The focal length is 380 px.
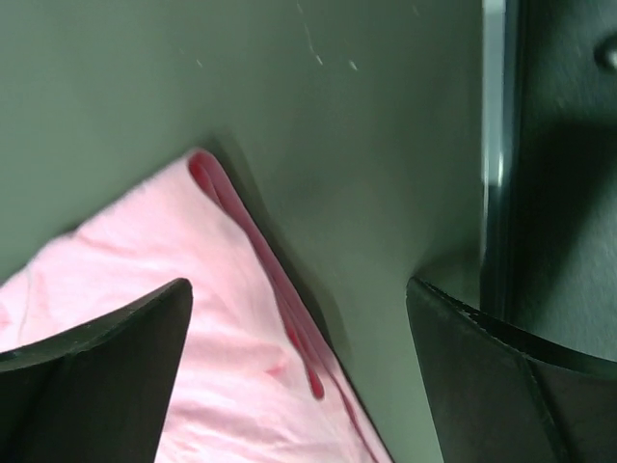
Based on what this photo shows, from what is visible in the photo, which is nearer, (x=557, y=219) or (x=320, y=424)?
(x=557, y=219)

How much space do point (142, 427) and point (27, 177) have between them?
199 mm

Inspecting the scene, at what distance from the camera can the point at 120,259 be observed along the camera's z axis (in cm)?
22.0

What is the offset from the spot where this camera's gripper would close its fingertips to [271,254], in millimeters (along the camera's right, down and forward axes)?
(-13, -11, 23)

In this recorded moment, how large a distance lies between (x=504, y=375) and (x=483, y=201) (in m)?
0.064

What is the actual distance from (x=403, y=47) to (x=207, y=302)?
0.157 m

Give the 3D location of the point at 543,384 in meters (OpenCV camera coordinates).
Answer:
(0.041, 0.026, 0.065)

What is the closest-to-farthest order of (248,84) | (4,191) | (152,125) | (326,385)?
(248,84) < (152,125) < (326,385) < (4,191)

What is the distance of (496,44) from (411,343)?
0.120 m

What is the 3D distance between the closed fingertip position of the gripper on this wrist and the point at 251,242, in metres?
0.036

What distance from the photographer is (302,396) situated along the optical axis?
21.3 cm

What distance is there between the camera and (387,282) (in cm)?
15.6

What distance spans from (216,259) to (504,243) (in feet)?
0.421

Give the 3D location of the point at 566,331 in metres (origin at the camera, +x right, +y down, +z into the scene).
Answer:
(0.080, 0.030, 0.117)

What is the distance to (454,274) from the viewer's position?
0.465 feet

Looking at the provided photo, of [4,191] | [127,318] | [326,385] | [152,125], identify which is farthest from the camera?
[4,191]

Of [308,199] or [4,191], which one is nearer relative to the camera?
[308,199]

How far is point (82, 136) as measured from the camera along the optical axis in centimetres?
19.1

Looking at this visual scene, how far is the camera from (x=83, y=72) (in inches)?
6.76

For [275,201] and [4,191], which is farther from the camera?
[4,191]

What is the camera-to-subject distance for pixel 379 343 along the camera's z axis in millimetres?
173

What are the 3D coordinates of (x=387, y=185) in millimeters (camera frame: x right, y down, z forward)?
(28, -18, 137)

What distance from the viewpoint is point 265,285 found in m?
0.182

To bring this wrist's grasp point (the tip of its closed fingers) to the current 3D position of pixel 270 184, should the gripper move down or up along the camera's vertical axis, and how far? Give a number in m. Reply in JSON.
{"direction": "up", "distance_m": 0.041}

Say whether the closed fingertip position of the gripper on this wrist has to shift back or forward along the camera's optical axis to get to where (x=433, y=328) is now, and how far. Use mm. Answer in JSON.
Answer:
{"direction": "back", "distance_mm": 30}

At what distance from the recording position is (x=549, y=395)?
0.064 metres

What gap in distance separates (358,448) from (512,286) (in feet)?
0.481
